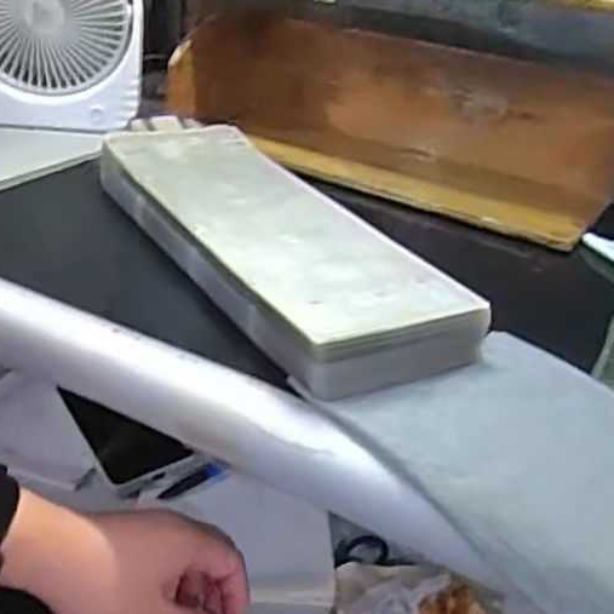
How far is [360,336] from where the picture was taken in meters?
0.435

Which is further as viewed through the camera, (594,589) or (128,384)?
(128,384)

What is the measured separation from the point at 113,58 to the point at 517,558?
0.687 m

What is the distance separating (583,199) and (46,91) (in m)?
0.575

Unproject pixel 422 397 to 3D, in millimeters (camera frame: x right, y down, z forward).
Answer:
(64, 50, 449)

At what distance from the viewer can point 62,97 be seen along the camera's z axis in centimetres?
84.4

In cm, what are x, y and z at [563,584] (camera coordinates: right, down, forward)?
(10.9, 11.7, 34.8)

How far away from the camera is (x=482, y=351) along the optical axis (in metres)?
0.494

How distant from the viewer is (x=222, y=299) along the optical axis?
508 millimetres

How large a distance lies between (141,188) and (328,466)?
30.8 cm

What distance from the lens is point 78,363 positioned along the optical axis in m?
0.476

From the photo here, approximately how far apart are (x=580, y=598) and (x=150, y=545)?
230 mm

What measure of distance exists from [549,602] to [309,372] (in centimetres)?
15.7

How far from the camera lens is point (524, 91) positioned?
2.661ft

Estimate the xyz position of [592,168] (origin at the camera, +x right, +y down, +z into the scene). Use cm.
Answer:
(27.9, -13.6, 77.5)

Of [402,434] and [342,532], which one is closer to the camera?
[402,434]

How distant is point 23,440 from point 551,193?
55.8 cm

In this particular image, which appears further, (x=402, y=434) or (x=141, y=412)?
(x=141, y=412)

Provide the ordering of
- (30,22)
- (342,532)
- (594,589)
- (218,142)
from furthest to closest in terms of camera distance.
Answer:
1. (30,22)
2. (218,142)
3. (342,532)
4. (594,589)

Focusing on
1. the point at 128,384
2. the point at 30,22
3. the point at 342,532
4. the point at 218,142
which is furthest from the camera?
the point at 30,22

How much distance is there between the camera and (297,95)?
0.952 metres

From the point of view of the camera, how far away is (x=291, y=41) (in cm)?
89.2

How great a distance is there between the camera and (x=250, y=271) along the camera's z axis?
49.5 cm
